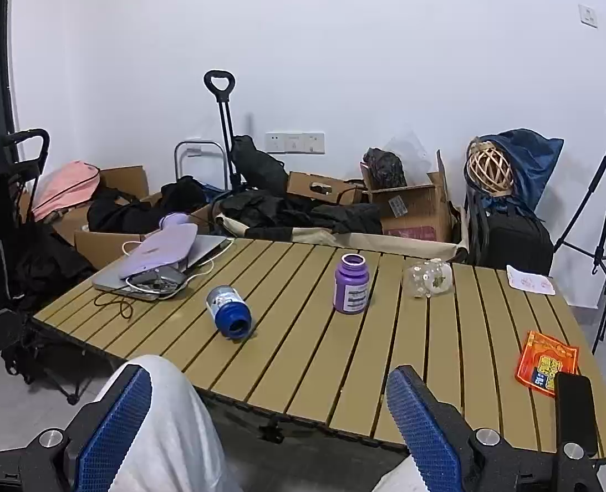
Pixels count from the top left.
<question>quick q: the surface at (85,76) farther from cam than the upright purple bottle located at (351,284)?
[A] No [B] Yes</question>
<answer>[B]</answer>
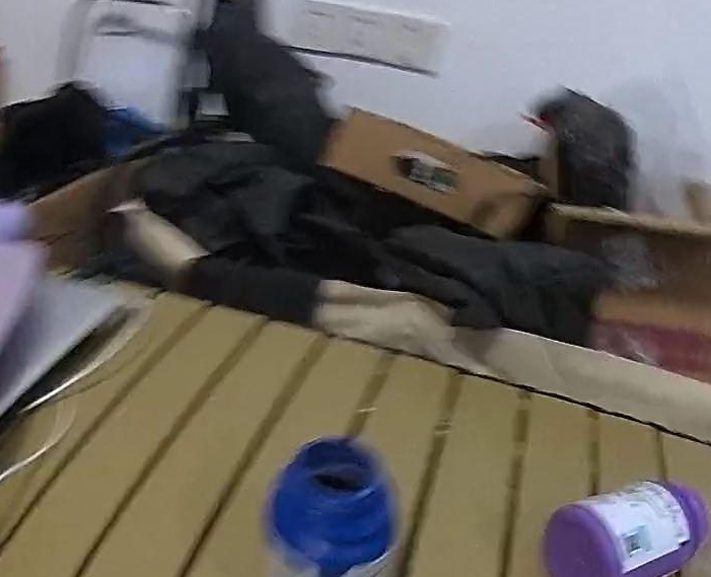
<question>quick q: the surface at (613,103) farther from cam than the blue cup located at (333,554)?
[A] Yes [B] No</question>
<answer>[A]</answer>
